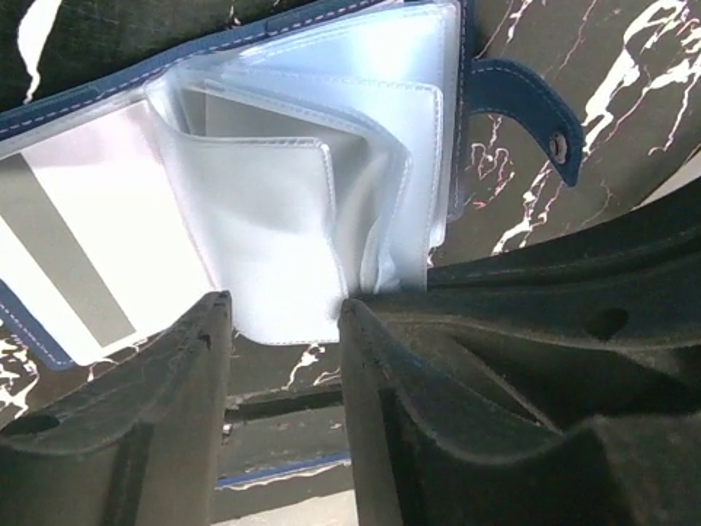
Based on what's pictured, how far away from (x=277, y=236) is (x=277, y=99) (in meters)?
0.033

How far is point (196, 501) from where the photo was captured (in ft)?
0.343

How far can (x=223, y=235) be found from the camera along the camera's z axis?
15.4 centimetres

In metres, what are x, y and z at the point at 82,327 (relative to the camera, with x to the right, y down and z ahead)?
(-0.090, 0.022, 0.204)

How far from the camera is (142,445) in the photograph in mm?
68

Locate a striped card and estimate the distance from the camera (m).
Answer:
[67,249], 0.178 m

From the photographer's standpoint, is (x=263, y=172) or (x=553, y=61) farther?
(x=553, y=61)

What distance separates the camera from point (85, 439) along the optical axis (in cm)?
6.5

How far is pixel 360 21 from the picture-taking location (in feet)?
0.511

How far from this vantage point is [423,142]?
15.3 cm

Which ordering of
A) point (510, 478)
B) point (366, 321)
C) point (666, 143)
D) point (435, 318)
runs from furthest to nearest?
1. point (666, 143)
2. point (435, 318)
3. point (366, 321)
4. point (510, 478)

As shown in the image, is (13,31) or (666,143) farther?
(666,143)

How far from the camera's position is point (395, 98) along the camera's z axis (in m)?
0.147

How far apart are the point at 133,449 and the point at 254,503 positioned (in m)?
0.368

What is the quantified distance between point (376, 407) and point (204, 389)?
0.036 m

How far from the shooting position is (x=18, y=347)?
0.675 ft

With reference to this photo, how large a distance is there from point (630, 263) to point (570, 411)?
4.0 cm

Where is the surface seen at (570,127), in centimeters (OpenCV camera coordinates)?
(6.2, -3.9, 18.4)
